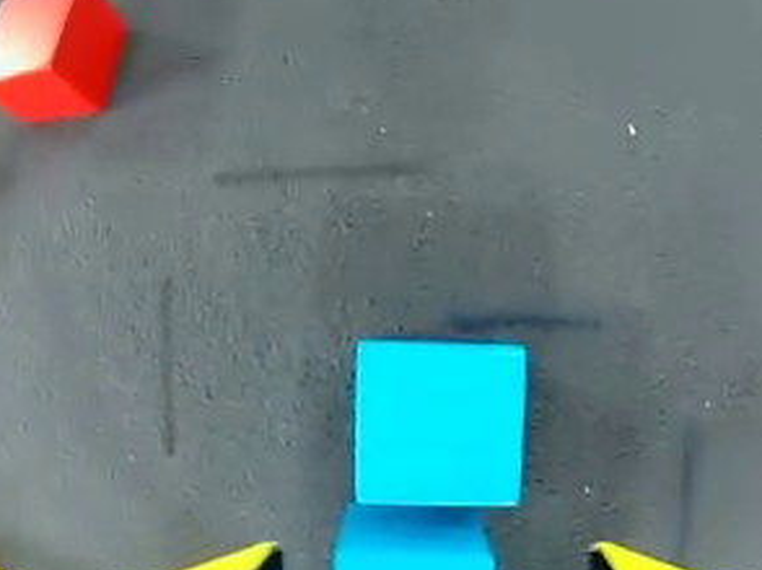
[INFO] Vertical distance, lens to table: 126 millimeters
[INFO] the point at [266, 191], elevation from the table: 0 millimeters
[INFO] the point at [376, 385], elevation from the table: 29 millimeters
